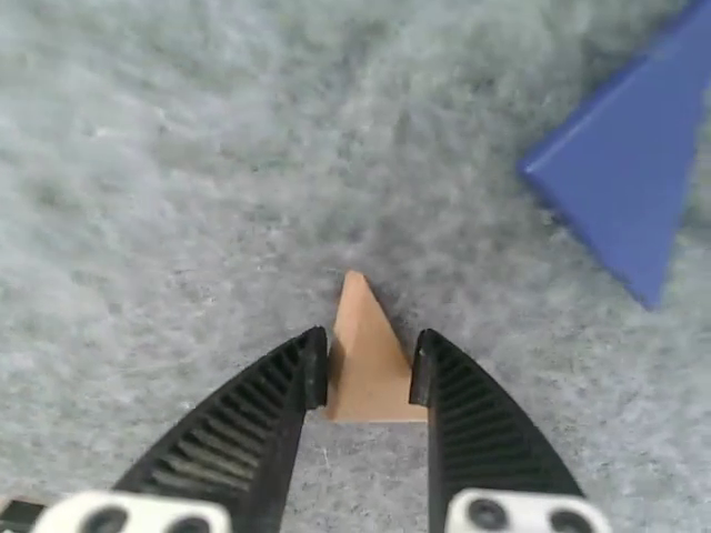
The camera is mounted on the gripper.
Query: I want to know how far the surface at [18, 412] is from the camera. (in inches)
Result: 5.3 in from the camera.
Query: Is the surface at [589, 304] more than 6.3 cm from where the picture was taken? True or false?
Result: True.
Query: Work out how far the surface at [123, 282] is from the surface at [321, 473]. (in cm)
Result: Around 7.6 cm, point to point.
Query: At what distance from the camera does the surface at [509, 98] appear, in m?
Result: Approximately 0.106 m.
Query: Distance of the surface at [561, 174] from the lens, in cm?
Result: Approximately 10.7 cm.
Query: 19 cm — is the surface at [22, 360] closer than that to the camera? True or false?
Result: True.
